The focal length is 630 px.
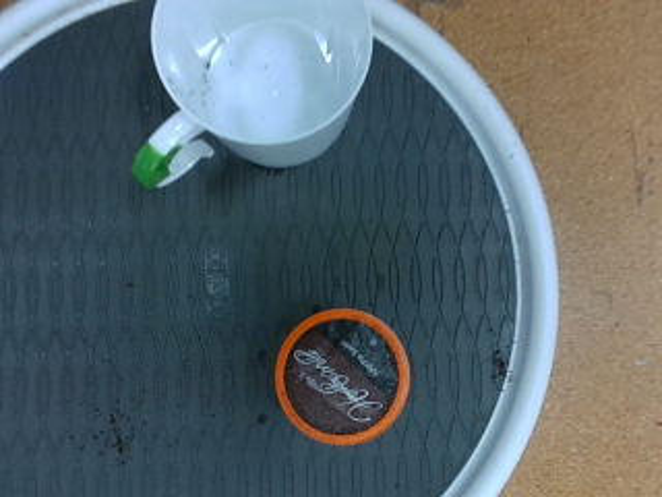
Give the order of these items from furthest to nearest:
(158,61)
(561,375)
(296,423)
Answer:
(561,375) > (296,423) > (158,61)

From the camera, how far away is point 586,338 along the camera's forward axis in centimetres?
46.4

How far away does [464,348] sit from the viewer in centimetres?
28.5

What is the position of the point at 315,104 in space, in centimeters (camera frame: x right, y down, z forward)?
(-1.1, -6.2, 27.5)

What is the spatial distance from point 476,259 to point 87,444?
18.9 centimetres

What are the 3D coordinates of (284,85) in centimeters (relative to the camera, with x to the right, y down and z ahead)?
(-2.5, -7.1, 27.8)

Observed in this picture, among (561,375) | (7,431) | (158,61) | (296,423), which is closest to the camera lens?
(158,61)

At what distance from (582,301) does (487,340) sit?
0.694ft

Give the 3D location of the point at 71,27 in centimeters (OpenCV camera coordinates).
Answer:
(-12.1, -9.9, 28.7)

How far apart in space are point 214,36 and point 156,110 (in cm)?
4.4

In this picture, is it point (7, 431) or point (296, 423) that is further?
point (7, 431)

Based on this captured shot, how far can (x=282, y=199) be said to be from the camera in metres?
0.288

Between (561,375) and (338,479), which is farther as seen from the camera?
(561,375)

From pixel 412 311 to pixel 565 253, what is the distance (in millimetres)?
227

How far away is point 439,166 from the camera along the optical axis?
291 millimetres

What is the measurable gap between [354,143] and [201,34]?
0.265 feet

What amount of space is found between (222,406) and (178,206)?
0.300 ft

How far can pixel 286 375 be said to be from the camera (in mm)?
238

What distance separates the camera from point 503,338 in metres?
0.285

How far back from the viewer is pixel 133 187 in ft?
0.937

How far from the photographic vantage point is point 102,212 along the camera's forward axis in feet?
0.932

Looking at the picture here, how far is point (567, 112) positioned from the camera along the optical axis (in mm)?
478

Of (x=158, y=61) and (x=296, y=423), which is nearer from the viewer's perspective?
(x=158, y=61)
